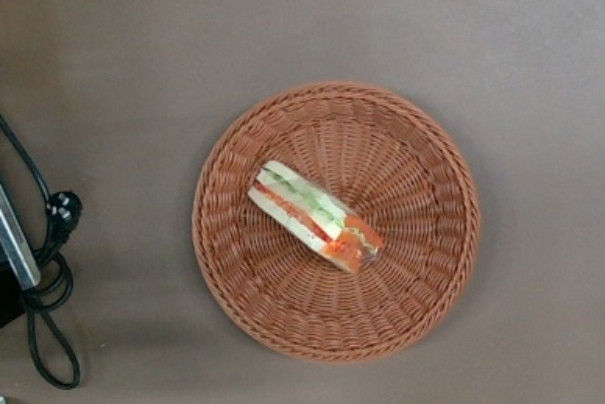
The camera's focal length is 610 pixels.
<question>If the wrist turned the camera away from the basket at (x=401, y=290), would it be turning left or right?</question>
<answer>left</answer>
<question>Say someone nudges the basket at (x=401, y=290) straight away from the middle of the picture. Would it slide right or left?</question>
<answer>right</answer>
